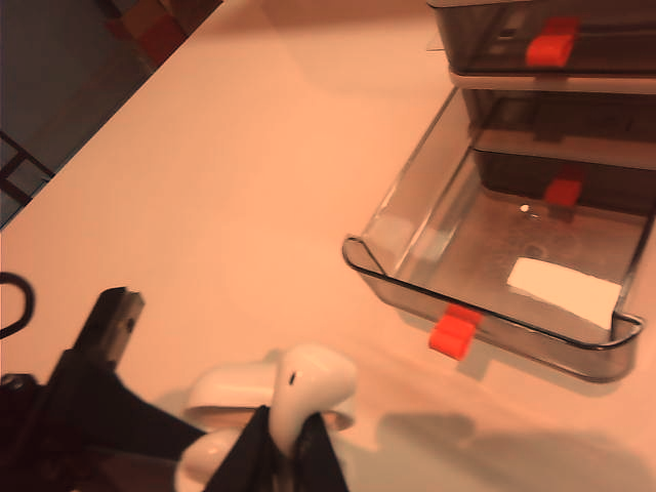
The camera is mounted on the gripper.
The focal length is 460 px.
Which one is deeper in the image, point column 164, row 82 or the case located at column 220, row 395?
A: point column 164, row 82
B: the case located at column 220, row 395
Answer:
A
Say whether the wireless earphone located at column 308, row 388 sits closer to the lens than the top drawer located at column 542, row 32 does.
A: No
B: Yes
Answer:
B
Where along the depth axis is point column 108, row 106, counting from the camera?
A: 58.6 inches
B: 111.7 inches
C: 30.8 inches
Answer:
B
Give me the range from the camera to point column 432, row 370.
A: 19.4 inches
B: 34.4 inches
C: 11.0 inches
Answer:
C
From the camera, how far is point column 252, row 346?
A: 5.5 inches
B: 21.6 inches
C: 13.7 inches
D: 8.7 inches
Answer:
C
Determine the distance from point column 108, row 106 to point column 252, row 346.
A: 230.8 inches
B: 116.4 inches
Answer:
B
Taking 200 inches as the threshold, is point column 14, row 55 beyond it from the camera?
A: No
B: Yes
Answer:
A
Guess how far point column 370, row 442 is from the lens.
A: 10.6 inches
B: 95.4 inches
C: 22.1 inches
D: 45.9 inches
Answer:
A
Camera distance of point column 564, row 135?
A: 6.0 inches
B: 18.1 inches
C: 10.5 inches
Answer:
C
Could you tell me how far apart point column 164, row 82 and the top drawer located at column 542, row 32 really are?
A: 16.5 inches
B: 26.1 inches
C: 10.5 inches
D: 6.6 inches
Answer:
B
